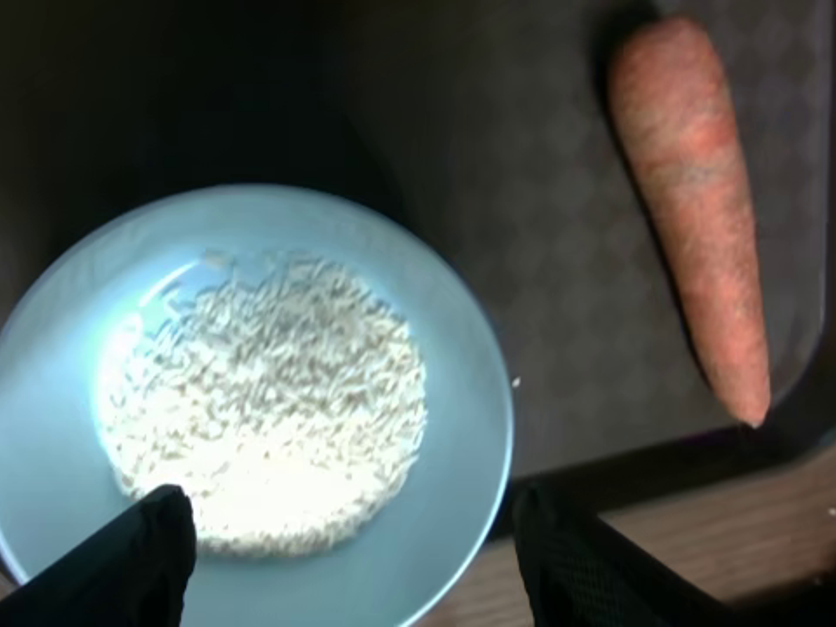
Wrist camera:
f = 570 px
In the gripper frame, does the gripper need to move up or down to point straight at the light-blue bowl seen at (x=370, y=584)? It's down in the gripper's frame.
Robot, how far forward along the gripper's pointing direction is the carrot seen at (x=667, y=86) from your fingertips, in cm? It's 8.7 centimetres.
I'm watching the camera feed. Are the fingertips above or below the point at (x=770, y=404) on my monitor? In the image, the fingertips are below the point at (x=770, y=404).
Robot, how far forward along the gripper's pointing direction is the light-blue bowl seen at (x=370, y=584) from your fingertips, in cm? It's 3.7 centimetres.
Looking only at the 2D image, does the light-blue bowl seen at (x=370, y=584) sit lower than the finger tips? Yes.
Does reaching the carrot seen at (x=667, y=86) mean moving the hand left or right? That's right.
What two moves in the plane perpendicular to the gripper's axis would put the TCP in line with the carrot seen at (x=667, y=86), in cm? It's 8.4 centimetres to the right and 6.1 centimetres up in the gripper's frame.
